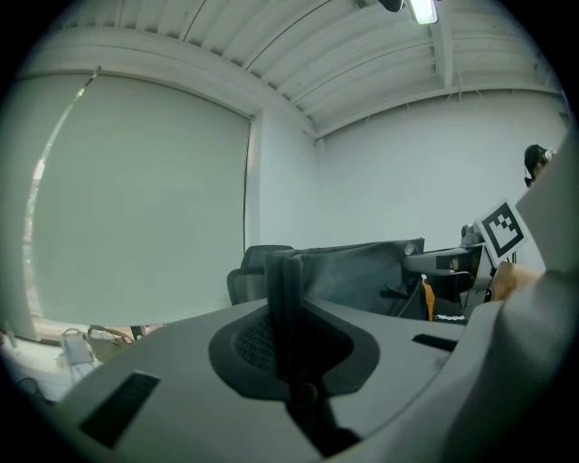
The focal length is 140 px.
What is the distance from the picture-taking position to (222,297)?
98.8 centimetres

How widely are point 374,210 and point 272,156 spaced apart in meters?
1.311

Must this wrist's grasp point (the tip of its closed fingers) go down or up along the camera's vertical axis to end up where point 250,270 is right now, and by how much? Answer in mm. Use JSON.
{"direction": "down", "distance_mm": 197}

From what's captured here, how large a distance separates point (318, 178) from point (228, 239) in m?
1.527

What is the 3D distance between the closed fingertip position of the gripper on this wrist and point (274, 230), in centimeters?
109.9

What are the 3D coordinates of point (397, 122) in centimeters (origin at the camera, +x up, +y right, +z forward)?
(142.7, 143.3, 124.2)

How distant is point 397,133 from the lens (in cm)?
126.5

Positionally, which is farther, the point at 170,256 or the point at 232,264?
the point at 232,264

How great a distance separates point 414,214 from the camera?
3.931 ft

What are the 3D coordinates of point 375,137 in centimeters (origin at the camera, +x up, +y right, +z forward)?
(125.5, 116.5, 145.1)

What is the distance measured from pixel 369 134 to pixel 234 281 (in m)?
2.299

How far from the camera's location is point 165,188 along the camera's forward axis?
29.50 inches

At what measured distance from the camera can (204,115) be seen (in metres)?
0.930

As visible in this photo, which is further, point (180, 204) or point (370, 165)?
point (370, 165)

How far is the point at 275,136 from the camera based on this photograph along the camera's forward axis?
1322mm

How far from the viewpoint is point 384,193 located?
142.0 centimetres

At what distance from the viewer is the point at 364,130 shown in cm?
154.6

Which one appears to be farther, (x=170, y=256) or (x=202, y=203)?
(x=202, y=203)

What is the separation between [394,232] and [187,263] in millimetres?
1998

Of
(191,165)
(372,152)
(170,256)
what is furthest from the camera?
(372,152)

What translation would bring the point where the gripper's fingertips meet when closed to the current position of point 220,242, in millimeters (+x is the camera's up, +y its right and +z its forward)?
(-50, -567, 933)

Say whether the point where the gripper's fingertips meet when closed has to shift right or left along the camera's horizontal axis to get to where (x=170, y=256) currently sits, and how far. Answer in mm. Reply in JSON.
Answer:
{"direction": "left", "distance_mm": 818}

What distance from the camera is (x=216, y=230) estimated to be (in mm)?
1028

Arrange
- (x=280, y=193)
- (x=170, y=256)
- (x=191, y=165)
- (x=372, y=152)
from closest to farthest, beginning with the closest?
1. (x=170, y=256)
2. (x=191, y=165)
3. (x=280, y=193)
4. (x=372, y=152)

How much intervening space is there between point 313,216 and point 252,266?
1.118 meters

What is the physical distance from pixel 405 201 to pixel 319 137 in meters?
1.575

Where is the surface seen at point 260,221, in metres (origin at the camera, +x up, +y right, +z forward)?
(0.074, -0.235, 1.095)
